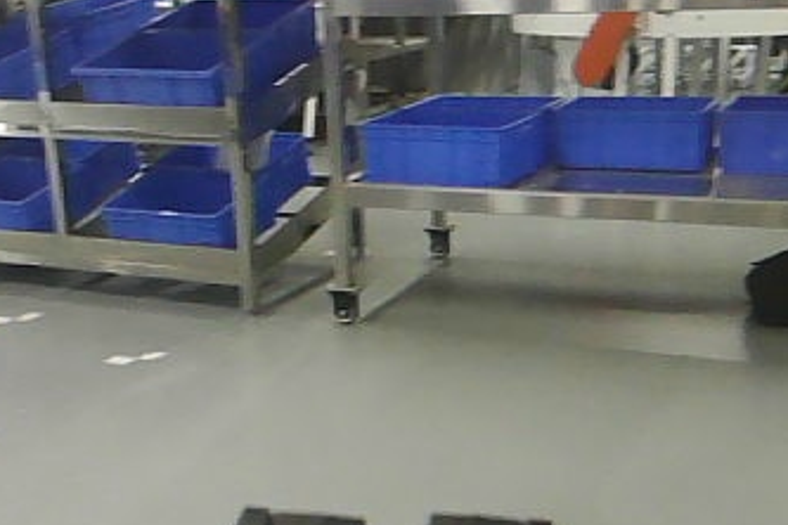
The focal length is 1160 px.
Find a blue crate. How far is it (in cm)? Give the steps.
Location: (450, 140)
Edge pixels: (365, 140), (552, 140)
Size in pixels = 552 - 365 = 187 px
Actual size: about 49.8 cm
Depth = focal length * actual size / size in pixels = 1160 * 49.8 / 187 = 308.9 cm
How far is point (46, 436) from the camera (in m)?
2.422
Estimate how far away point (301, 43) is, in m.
3.365
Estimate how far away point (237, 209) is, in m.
3.027
